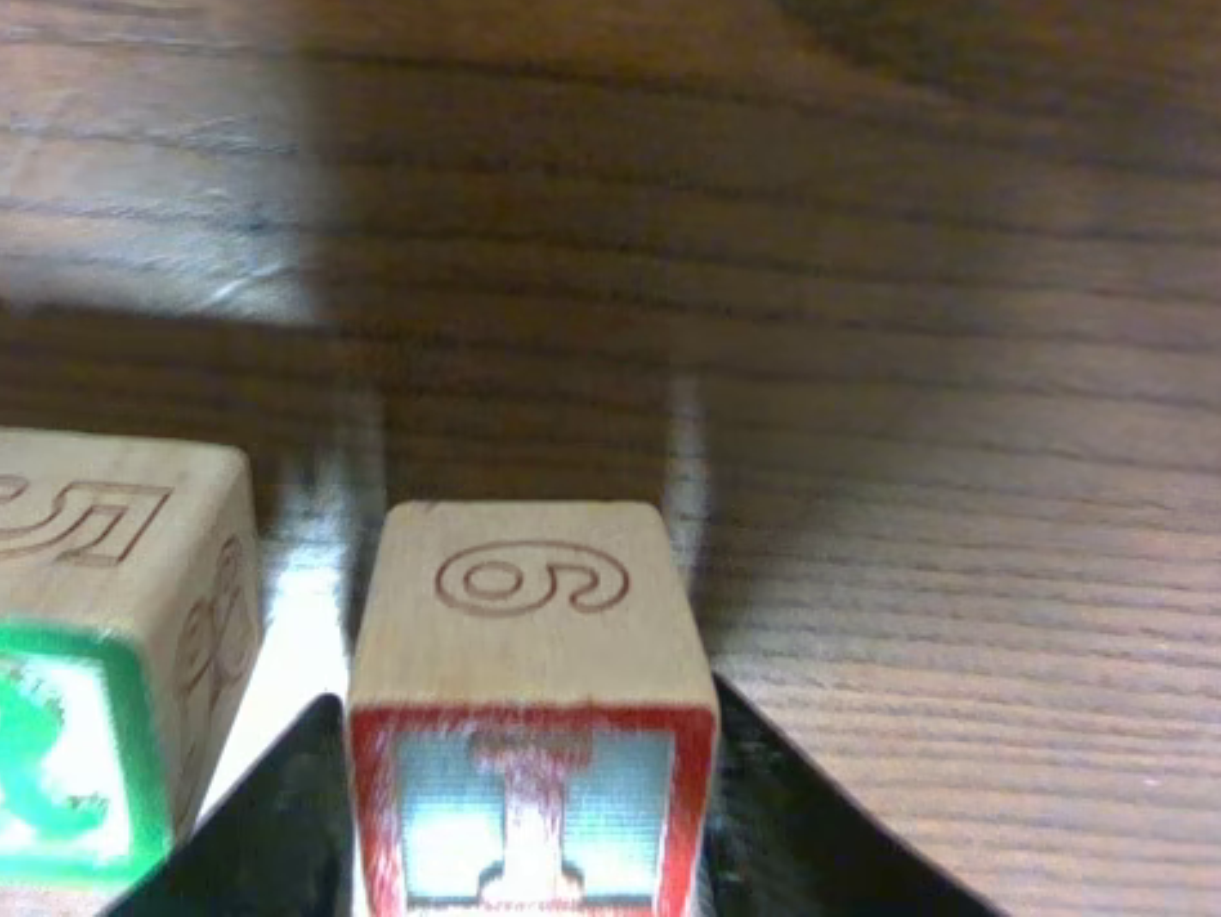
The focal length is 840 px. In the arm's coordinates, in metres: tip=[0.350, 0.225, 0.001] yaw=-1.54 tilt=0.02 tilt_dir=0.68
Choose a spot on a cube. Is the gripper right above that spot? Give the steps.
Cube: pixel (531, 676)
Spot straight below the gripper: (495, 756)
Gap right in the picture ~ 0.004 m
Gap up in the picture ~ 0.024 m
Picture right, in the arm's axes = (cos(yaw), sin(yaw)) = (cos(-1.54), sin(-1.54)) = (0.031, -1.000)
Picture up, in the arm's axes = (-sin(yaw), cos(yaw)) = (1.000, 0.031)
Move = gap right * picture right + gap up * picture up = 0.004 * (0.031, -1.000) + 0.024 * (1.000, 0.031) = (0.024, -0.003) m
New position = tip + move = (0.350, 0.225) + (0.024, -0.003) = (0.374, 0.222) m
Length of the move = sqrt(0.024**2 + (-0.003)**2) = 0.024 m
Lined up (within 0.02 m)? 0.024 >= 0.02, so no
